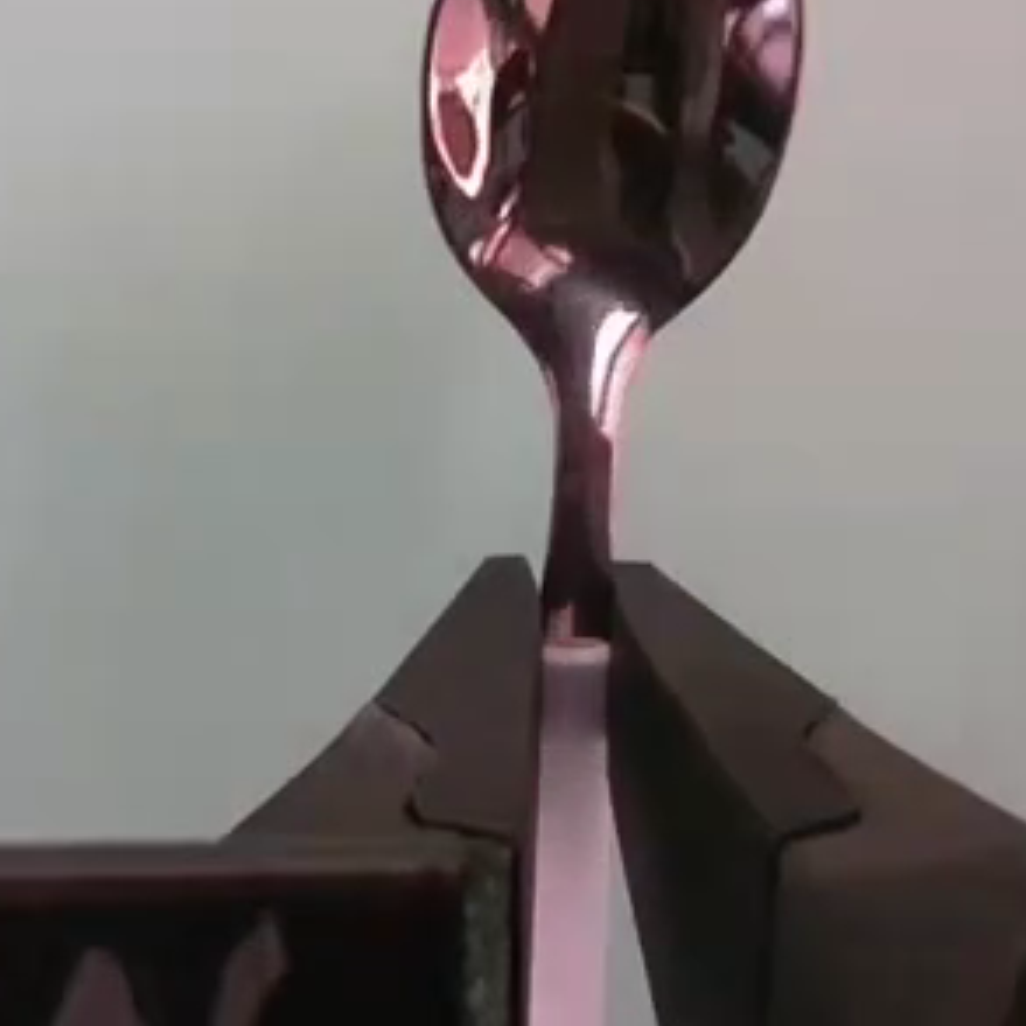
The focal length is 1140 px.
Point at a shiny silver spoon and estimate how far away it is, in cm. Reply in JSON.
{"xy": [614, 12], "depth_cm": 9.5}
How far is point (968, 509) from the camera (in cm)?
15.8
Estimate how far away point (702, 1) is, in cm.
9.6
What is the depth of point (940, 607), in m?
0.158
